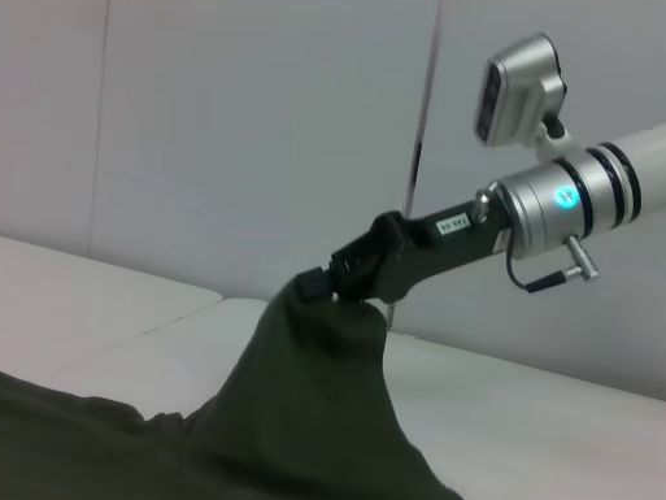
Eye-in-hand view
If I'm looking through this camera, how far away is pixel column 7, row 256? [centimeters] Roughly 90 centimetres.
What's the length of the vector from pixel column 312, row 473 to the raised sleeve at column 321, row 338? [centimeters] Roughly 9 centimetres.
Nearer to camera: pixel column 451, row 42, or the raised sleeve at column 321, row 338? The raised sleeve at column 321, row 338.
How far is pixel column 436, row 381 beyond pixel column 312, row 473 as seen from the camera? [centimeters] Roughly 26 centimetres.
